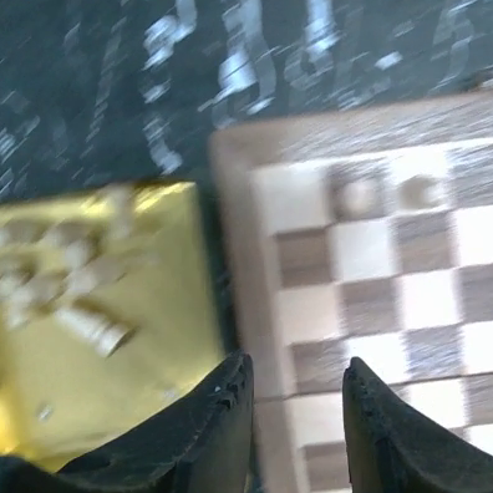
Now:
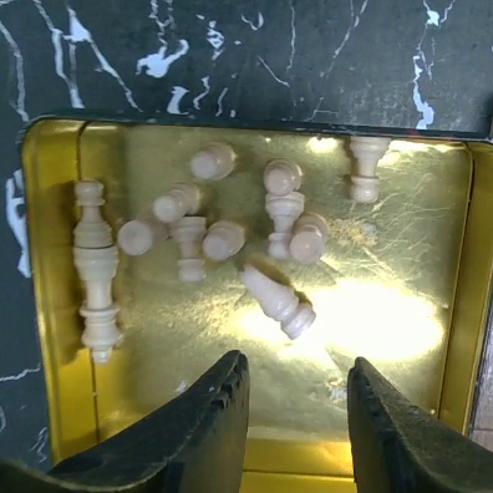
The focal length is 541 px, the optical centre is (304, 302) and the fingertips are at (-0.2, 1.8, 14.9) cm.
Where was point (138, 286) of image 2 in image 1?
out of view
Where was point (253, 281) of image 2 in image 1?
[65, 316]
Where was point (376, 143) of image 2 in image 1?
[119, 195]
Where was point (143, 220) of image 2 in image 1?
out of view
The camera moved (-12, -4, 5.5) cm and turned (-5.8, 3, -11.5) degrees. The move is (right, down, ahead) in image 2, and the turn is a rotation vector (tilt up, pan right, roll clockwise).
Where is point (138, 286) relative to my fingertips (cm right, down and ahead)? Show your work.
Same point in image 1: out of view, so can't triangulate
Depth ≈ 24.6 cm
Right of the camera = (x - centre x) × depth / focal length = (138 - 304) × 24.6 / 541 = -7.5 cm
Down from the camera = (y - centre y) × depth / focal length = (286 - 302) × 24.6 / 541 = -0.7 cm
Offset = (right, down, depth) - fingertips = (-7.5, -0.7, 24.6) - (-0.2, 1.8, 14.9) = (-7.3, -2.5, 9.7) cm
If I closed now, would that point be between the fingertips? no
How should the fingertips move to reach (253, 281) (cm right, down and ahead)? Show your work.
Same point in image 1: (65, 316)
Lens distortion: small
Without the rotation = (65, 316) rotated by (5.8, -3, 11.5) degrees = (36, 209)
Disparity in x = 36 - 253 = -217 px
Pixels from centre = 36 - 304 = -268 px
Depth = (focal length × move right - pixels from centre × move ahead) / disparity = (541 × (-12) - (-268) × 5.5) / (-217) = (-6492 - (-1474)) / (-217) = -5018 / (-217) = 23.1 cm
Right of the camera = (x - centre x) × depth / focal length = (253 - 304) × 23.1 / 541 = -2.2 cm
Down from the camera = (y - centre y) × depth / focal length = (281 - 302) × 23.1 / 541 = -0.9 cm
Offset = (right, down, depth) - fingertips = (-2.2, -0.9, 23.1) - (-0.2, 1.8, 14.9) = (-2.0, -2.7, 8.2) cm
If I closed now, would that point be between the fingertips? no
